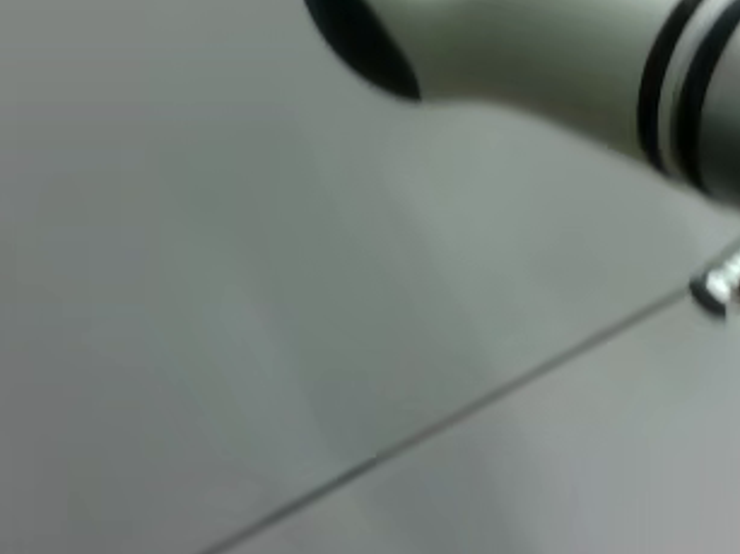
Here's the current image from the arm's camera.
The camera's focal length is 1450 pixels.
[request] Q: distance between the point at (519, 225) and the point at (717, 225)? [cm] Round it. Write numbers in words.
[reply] Seven centimetres
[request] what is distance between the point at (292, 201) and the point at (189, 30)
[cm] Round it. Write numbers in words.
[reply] Seven centimetres
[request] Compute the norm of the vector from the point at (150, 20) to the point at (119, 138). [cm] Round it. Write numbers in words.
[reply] Four centimetres
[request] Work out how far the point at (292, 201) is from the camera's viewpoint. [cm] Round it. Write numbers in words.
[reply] Fifty-one centimetres
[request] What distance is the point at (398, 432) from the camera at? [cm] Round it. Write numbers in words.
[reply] Fifty-three centimetres
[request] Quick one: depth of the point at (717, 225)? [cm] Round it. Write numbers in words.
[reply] Fifty-one centimetres
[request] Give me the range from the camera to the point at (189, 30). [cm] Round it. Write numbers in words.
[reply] Fifty centimetres
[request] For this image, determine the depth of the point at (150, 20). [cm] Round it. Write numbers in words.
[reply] Forty-nine centimetres
